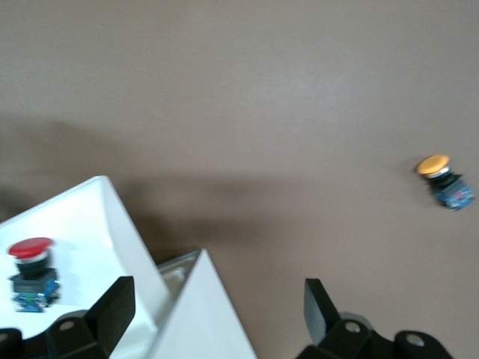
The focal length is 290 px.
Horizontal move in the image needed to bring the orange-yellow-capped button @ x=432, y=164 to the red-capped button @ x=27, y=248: left.
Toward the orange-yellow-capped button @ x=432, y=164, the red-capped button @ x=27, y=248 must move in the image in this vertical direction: up.
